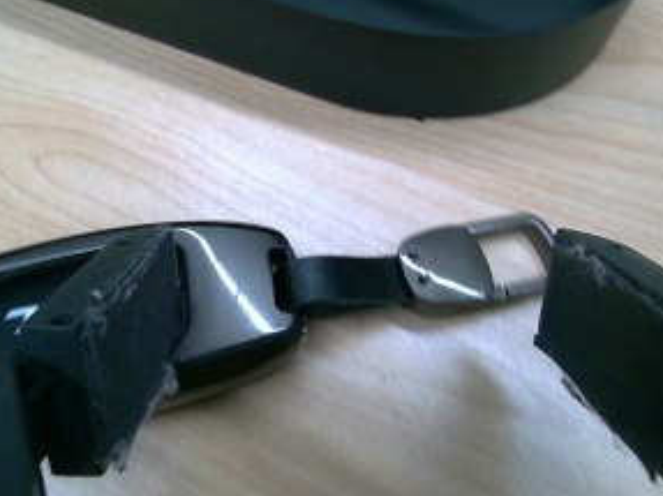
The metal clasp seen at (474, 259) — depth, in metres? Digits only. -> 0.125
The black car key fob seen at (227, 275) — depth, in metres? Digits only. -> 0.095
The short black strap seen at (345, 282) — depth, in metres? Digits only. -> 0.114
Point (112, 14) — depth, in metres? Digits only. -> 0.163
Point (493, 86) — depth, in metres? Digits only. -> 0.143
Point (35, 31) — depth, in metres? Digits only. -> 0.167
